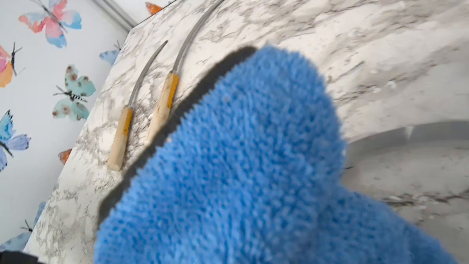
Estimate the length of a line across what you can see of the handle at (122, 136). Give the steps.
Real span ≈ 12.6 cm
Edge pixels: (113, 170), (130, 107)
Span in pixels = √((130 - 113)² + (170 - 107)²) = 65 px
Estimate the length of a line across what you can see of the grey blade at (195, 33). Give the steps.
Real span ≈ 14.7 cm
Edge pixels: (171, 70), (216, 1)
Span in pixels = √((216 - 171)² + (70 - 1)²) = 82 px
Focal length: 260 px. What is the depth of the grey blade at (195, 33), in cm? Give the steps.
Distance = focal length · real span / span in pixels = 260 · 14.7 / 82 = 46.6 cm
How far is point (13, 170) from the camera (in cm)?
66.2
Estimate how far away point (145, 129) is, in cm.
46.2
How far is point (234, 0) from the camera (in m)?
0.439
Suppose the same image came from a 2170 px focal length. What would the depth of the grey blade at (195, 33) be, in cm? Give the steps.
Distance = focal length · real span / span in pixels = 2170 · 14.7 / 82 = 389.0 cm
